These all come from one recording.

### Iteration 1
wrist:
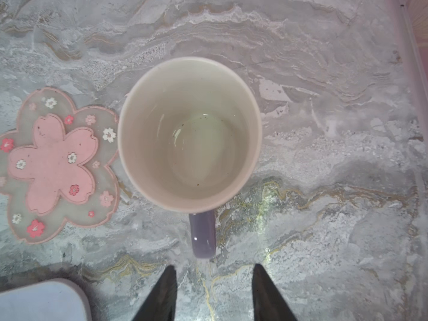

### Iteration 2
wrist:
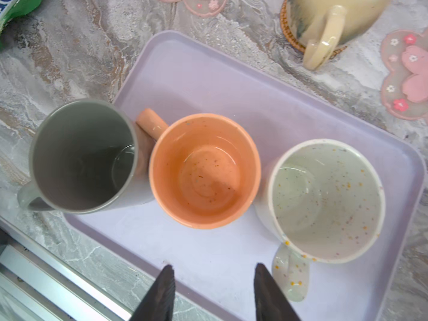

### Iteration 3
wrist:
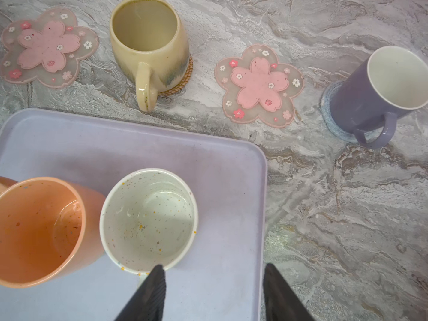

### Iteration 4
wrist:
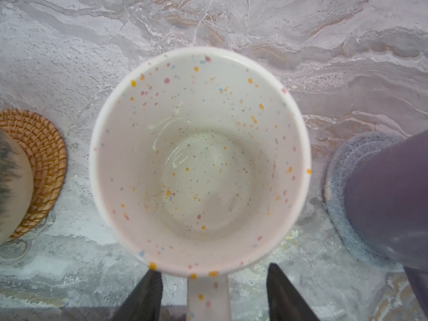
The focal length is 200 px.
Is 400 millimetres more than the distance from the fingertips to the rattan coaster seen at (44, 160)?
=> Yes
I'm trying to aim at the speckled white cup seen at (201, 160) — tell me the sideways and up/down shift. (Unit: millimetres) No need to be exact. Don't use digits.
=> Left by ten millimetres, then up by thirteen millimetres
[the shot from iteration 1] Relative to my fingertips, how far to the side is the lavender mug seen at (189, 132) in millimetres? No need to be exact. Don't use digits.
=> Left by twenty-five millimetres
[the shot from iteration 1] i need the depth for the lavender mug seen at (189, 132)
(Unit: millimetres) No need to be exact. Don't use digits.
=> Two hundred fifteen millimetres
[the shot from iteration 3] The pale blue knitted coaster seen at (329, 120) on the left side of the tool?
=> No
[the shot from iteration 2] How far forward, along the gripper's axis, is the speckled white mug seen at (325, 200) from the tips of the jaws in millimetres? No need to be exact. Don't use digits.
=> One hundred twenty-eight millimetres
